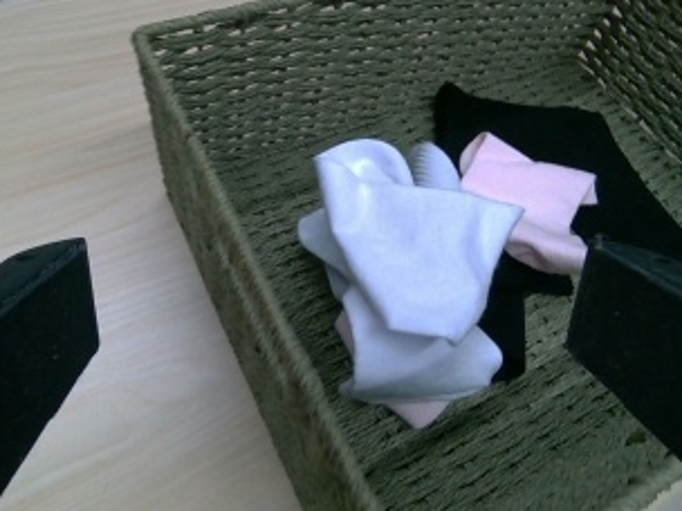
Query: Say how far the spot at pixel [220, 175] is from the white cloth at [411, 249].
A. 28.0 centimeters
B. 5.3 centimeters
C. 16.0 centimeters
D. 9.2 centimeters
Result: C. 16.0 centimeters
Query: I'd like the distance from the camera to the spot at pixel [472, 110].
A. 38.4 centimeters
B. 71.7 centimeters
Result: A. 38.4 centimeters
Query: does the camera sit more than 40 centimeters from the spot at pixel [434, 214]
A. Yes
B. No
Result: B. No
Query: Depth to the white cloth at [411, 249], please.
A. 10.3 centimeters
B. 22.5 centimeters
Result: B. 22.5 centimeters
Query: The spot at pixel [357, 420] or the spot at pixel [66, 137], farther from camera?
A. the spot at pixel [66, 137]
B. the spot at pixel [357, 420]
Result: A. the spot at pixel [66, 137]
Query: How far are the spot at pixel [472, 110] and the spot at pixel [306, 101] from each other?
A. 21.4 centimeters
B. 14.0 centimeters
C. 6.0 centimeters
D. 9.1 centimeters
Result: B. 14.0 centimeters
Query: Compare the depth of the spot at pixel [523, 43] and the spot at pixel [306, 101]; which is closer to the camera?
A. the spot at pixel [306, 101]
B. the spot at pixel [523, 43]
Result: A. the spot at pixel [306, 101]
